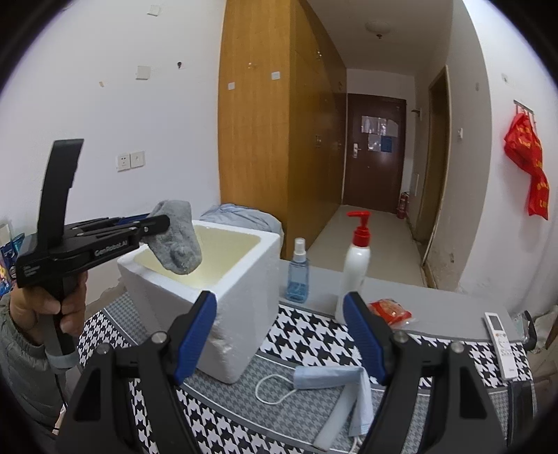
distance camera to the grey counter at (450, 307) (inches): 13.7
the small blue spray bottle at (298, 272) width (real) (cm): 4.0
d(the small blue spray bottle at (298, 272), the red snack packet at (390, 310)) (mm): 190
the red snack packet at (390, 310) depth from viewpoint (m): 0.343
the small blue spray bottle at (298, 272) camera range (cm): 39.0
